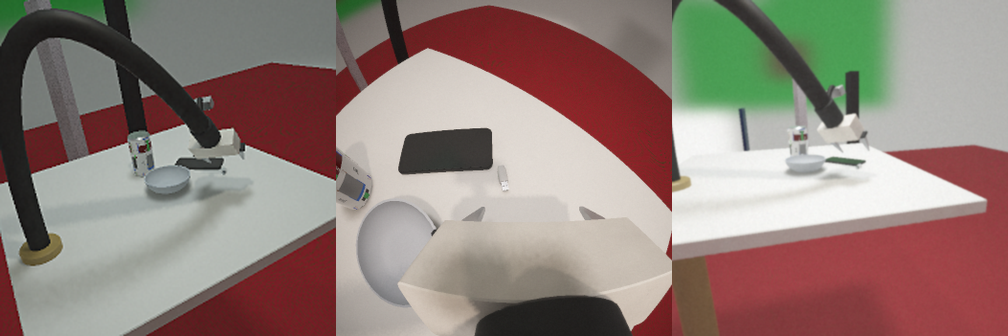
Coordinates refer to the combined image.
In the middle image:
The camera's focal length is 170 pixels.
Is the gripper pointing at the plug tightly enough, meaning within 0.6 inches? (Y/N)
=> N
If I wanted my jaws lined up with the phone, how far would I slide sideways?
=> 4.5 inches to the left
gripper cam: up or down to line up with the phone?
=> up
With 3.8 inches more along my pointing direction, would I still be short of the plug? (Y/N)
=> N
